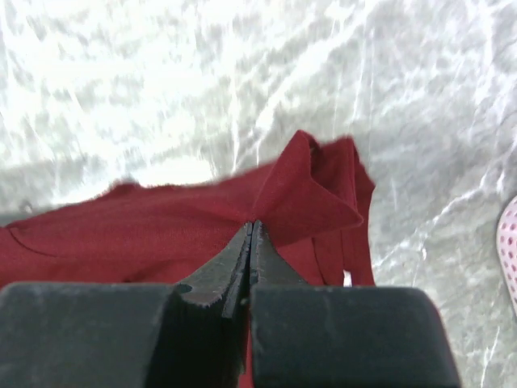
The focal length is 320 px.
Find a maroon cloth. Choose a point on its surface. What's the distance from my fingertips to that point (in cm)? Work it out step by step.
Where the fingertips would meet: pixel (253, 231), depth ≈ 14.9 cm
Maroon cloth: pixel (133, 234), depth ≈ 24.8 cm
Ahead = object depth − fingertip depth = 24.8 − 14.9 = 9.9 cm
Right of the fingertips ≈ -9.8 cm
Down from the fingertips ≈ 1.5 cm
Total distance = √(ahead² + right² + down²) = √(9.9² + (-9.8)² + 1.5²) = 14.0 cm
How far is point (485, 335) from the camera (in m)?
0.291
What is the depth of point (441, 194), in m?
0.282
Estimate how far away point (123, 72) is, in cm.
27.9
